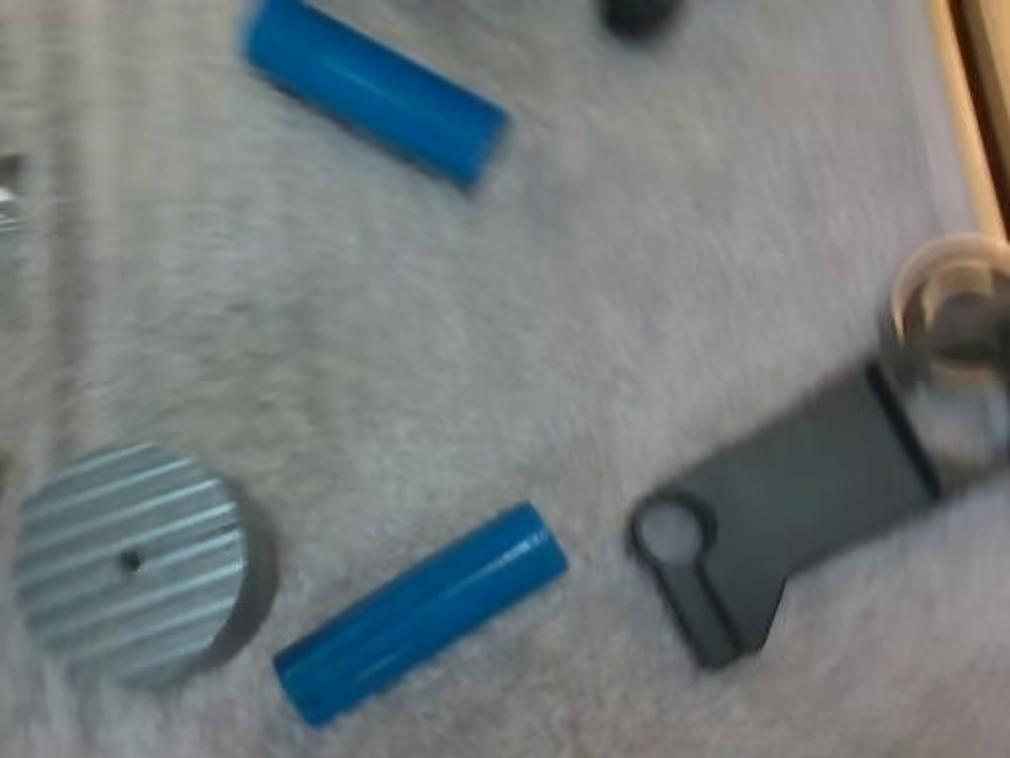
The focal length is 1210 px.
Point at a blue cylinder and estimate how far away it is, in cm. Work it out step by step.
Pixel: (505, 560)
Opposite edges: (289, 699), (548, 529)
Span in pixels = sqrt((548 - 289)**2 + (699 - 529)**2) = 310 px
Actual span ~ 6.5 cm
Depth = focal length * actual span / span in pixels = 1210 * 6.5 / 310 = 25.4 cm
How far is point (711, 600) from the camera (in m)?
0.249
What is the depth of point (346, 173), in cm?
28.5
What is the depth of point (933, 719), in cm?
25.0
